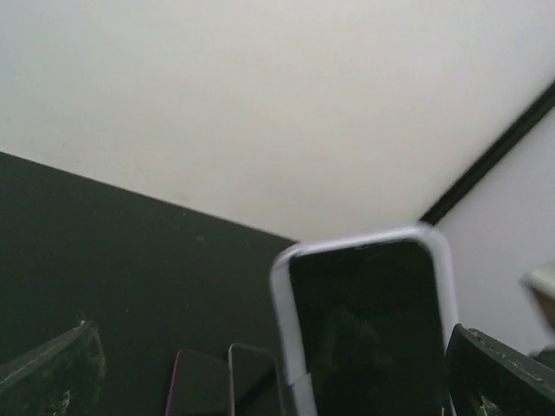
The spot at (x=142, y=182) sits 633 millimeters from the camera.
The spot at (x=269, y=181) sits 714 millimeters from the camera.
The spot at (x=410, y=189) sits 843 millimeters from the camera.
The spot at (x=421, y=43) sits 621 millimeters from the camera.
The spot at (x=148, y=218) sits 606 millimeters from the camera.
